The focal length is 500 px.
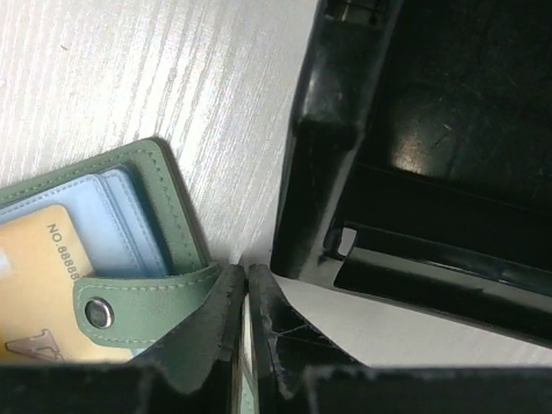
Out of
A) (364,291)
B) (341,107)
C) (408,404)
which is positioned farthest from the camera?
(364,291)

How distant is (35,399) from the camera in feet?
0.103

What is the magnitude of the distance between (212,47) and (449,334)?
0.350 feet

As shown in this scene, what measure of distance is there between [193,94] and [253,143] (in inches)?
0.86

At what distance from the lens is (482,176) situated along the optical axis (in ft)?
0.449

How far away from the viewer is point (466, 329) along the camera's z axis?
14.8 cm

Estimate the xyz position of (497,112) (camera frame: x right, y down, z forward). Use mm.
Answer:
(57, -24, 133)

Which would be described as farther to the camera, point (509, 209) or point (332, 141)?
point (509, 209)

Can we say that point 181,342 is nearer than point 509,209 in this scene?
Yes

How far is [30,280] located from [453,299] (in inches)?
4.74

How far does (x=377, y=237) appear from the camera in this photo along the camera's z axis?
101 millimetres

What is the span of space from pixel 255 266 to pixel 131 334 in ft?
0.139

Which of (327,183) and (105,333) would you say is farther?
(105,333)

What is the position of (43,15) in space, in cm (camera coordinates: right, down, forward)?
(-6.7, -5.5, 14.1)

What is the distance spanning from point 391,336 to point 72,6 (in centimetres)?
13.3

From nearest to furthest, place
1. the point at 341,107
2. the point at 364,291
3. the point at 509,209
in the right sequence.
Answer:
the point at 341,107, the point at 364,291, the point at 509,209

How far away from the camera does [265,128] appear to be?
0.463ft

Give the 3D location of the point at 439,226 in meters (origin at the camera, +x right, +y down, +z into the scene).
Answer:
(0.038, 0.005, 0.120)

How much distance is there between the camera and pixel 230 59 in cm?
13.8

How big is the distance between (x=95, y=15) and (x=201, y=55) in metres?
0.032

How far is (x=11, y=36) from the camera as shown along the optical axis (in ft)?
0.470

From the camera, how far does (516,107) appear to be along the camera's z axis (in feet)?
0.434

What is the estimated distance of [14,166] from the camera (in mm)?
153
